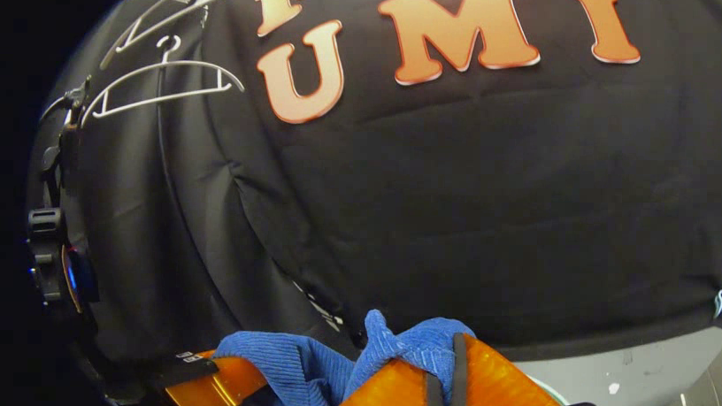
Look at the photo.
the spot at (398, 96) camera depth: 69.1 cm
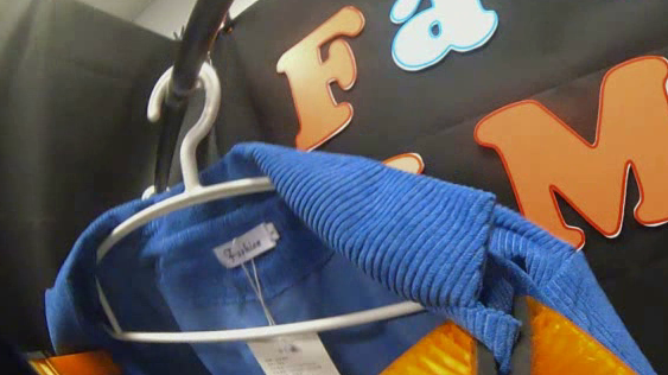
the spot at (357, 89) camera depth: 83.1 cm
